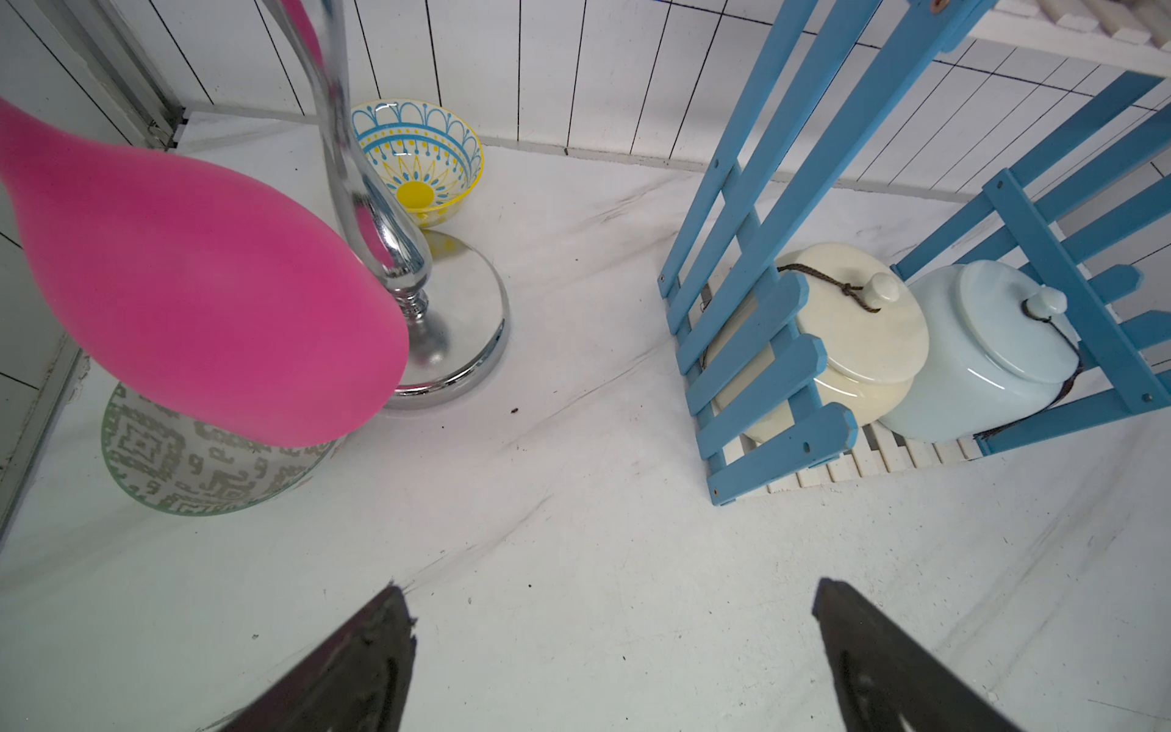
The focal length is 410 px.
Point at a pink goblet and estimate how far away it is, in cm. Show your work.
Pixel: (189, 285)
Edges: (142, 394), (227, 169)
Apparent size = √((227 − 142)² + (394 − 169)²) = 241 px
Actual size ≈ 6.9 cm
Distance = focal length × actual size / apparent size = 410 × 6.9 / 241 = 11.7 cm
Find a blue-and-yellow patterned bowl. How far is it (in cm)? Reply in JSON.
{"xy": [415, 158], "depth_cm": 37.7}
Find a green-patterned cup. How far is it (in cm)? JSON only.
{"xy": [189, 455], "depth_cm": 24.2}
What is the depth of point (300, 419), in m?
0.156
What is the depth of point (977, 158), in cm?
61.0
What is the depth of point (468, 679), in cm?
24.9
